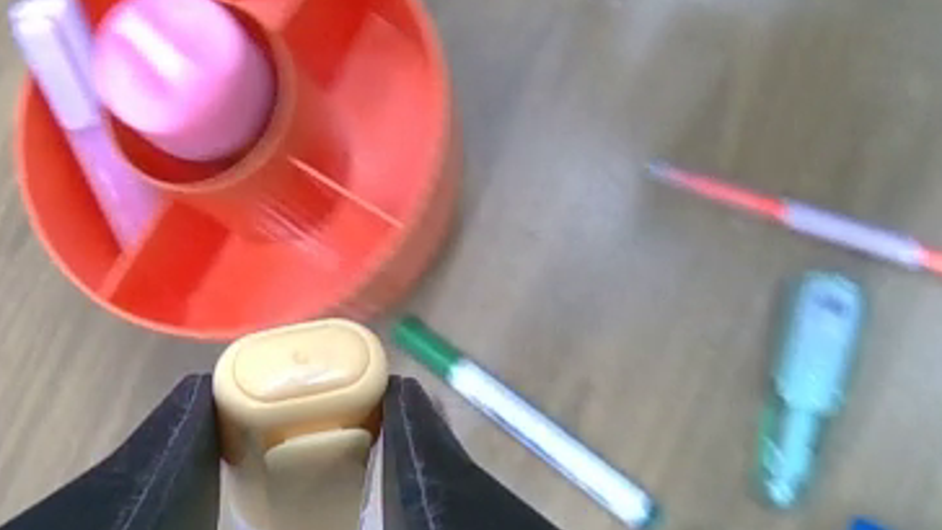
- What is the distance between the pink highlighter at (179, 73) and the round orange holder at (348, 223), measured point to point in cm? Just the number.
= 11.7
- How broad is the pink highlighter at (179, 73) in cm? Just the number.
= 5.4
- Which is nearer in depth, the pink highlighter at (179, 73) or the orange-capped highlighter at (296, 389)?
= orange-capped highlighter
